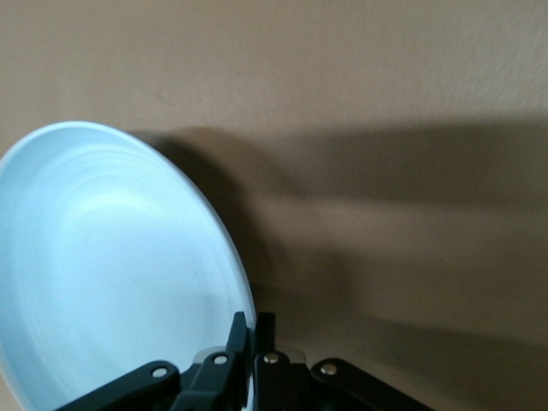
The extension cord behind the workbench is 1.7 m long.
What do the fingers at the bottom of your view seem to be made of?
They seem to be made of black plastic or coated metal, with metal screws.
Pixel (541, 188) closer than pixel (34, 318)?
yep
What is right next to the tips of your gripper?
A pale round dish
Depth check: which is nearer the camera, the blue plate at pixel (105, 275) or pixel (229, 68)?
pixel (229, 68)
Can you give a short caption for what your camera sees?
Pale plate at a black gripper
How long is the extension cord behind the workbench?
1.7 m
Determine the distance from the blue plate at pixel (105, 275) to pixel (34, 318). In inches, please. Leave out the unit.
2.7
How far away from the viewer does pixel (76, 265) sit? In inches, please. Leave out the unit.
9.1
